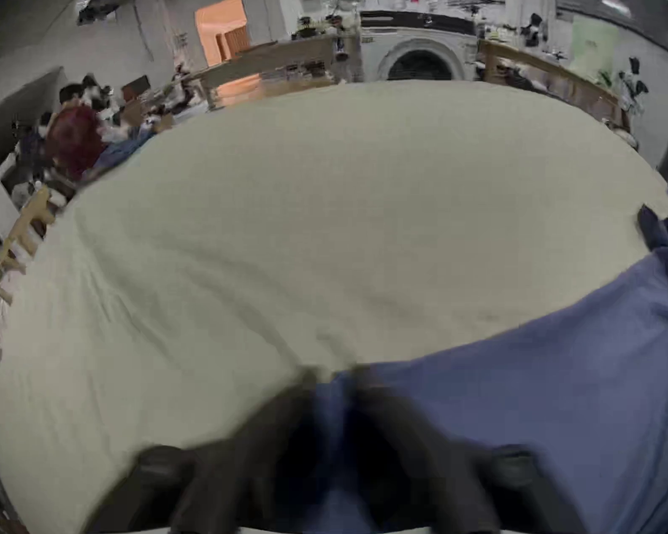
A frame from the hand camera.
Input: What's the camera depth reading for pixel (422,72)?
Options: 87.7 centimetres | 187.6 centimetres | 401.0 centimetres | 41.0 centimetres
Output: 87.7 centimetres
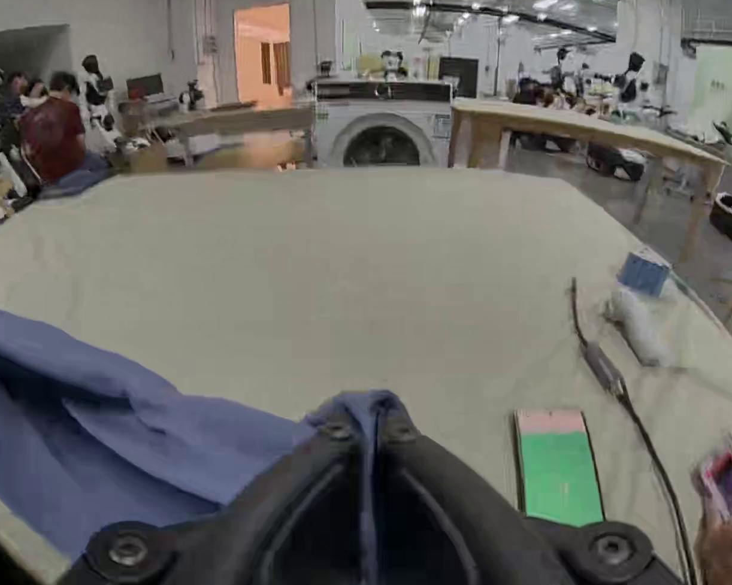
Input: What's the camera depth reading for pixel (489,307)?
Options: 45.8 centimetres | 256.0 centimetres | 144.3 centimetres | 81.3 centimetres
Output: 45.8 centimetres
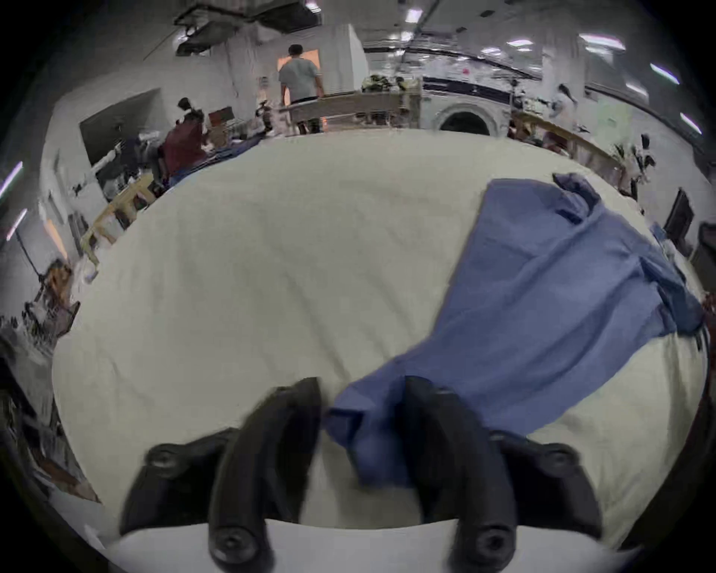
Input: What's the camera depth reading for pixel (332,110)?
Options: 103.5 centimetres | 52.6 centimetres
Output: 103.5 centimetres
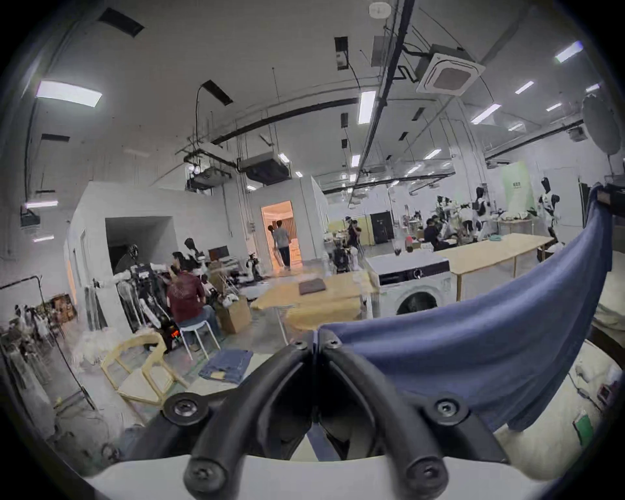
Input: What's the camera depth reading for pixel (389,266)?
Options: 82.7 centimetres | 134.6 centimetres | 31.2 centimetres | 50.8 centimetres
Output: 134.6 centimetres
